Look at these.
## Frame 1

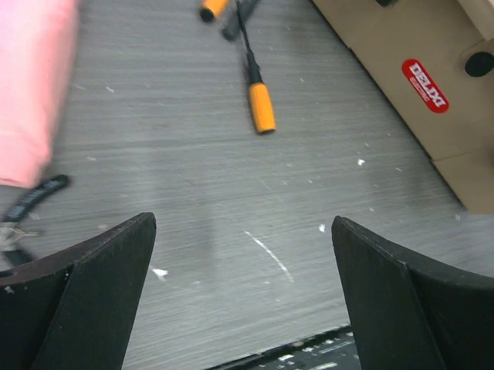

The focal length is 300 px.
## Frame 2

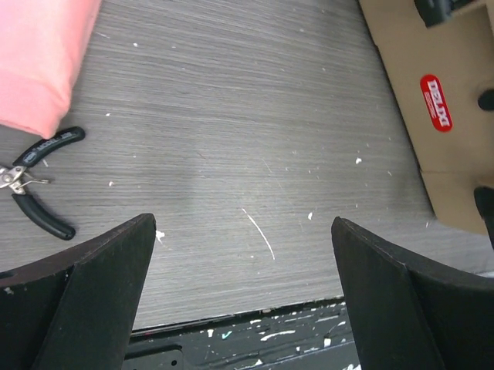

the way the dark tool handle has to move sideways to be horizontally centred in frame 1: right.
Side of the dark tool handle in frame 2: left.
